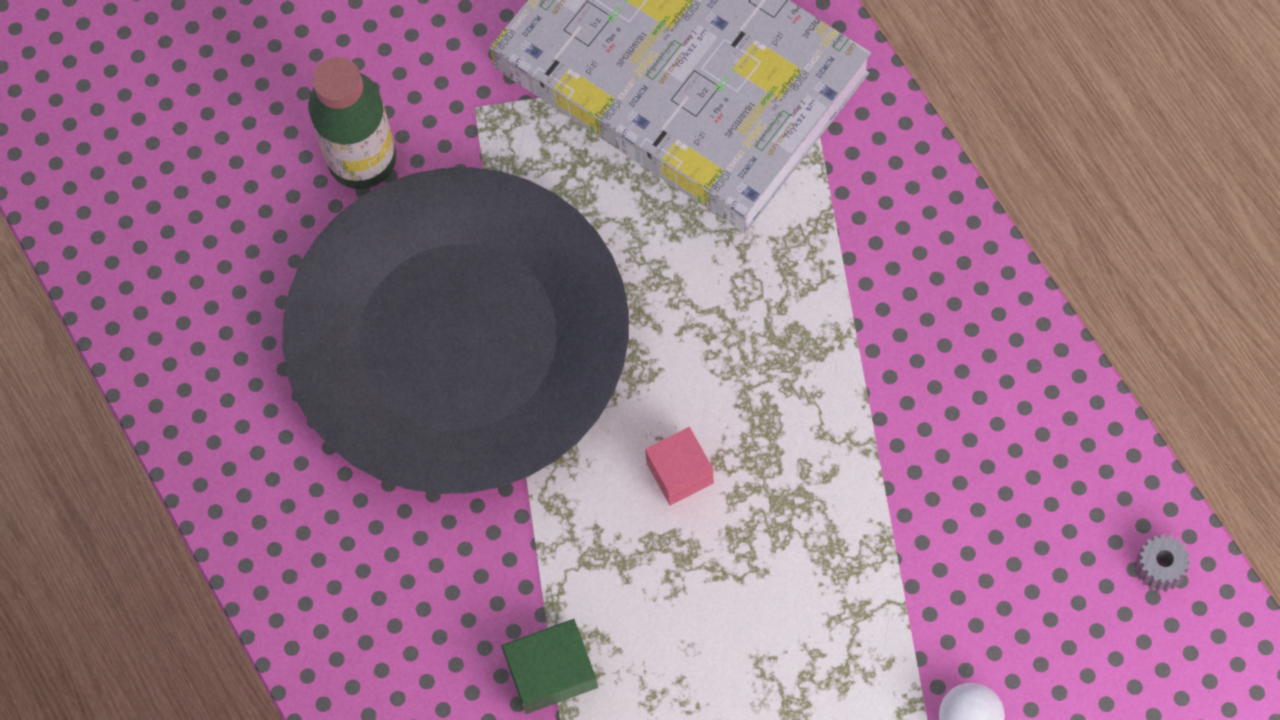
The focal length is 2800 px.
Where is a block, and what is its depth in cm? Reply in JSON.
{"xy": [550, 666], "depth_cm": 172.5}
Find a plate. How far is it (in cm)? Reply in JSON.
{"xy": [455, 330], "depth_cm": 182.8}
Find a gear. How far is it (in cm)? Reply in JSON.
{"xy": [1166, 554], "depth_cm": 175.3}
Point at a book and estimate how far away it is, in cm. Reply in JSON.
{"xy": [690, 86], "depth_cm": 185.0}
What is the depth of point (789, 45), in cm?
185.8
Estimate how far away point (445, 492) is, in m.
1.774
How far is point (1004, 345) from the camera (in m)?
1.818
